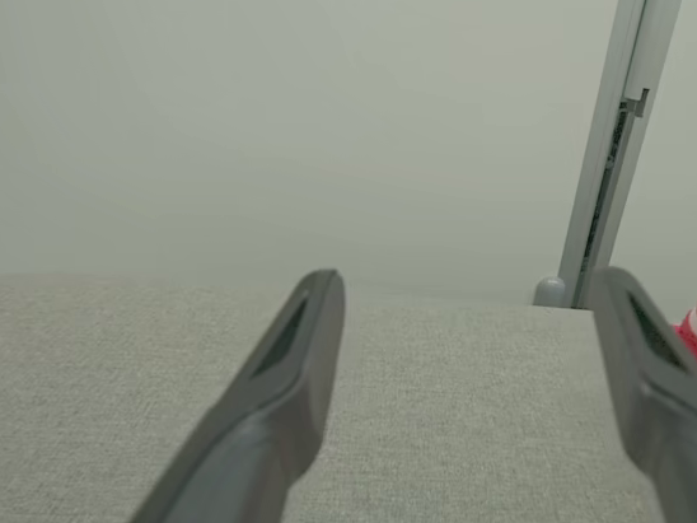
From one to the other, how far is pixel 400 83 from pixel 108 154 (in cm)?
33.9

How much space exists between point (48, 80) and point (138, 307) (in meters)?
0.410

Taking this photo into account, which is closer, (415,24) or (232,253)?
(415,24)

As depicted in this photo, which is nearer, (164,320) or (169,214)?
(164,320)

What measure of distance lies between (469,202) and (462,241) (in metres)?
0.052

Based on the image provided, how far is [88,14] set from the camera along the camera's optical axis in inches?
27.44

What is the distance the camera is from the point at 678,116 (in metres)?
0.678

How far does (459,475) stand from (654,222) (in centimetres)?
57.2

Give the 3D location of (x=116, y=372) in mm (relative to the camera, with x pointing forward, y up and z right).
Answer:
(372, -59, -120)

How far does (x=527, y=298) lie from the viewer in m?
0.805

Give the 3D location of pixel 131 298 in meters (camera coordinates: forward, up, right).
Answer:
(0.455, -0.024, -0.139)

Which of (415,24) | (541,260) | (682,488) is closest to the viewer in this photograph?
(682,488)

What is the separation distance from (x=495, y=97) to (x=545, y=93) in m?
0.059

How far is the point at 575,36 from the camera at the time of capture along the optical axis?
0.656 meters

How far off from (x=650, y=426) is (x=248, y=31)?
688 millimetres

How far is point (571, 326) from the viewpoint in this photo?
0.438 metres

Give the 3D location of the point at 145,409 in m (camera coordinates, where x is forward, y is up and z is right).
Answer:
(0.341, -0.072, -0.096)

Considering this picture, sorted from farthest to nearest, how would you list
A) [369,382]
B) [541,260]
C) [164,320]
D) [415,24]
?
[541,260] → [415,24] → [164,320] → [369,382]

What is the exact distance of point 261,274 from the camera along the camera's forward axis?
32.23 inches

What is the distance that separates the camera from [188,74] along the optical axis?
71.7 cm

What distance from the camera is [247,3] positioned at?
67.7 cm

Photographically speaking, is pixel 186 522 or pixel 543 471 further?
pixel 543 471

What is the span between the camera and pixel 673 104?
67.4 centimetres
